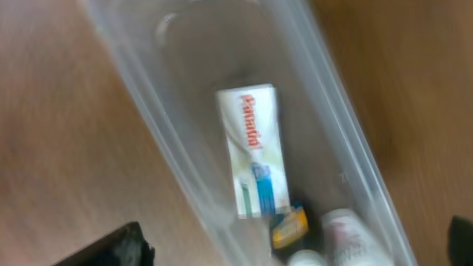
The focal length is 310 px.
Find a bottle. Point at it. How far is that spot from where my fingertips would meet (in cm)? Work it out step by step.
Where the fingertips would meet: at (283, 239), depth ≈ 9.5 cm
Bottle: at (361, 265), depth ≈ 23.5 cm
Ahead = object depth - fingertip depth = 23.5 - 9.5 = 14.0 cm
Right of the fingertips ≈ 5.9 cm
Down from the fingertips ≈ 7.2 cm
Straight-line distance = √(ahead² + right² + down²) = √(14.0² + 5.9² + 7.2²) = 16.8 cm
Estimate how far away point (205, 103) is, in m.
0.305
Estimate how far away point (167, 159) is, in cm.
30.8
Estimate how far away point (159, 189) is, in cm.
31.0
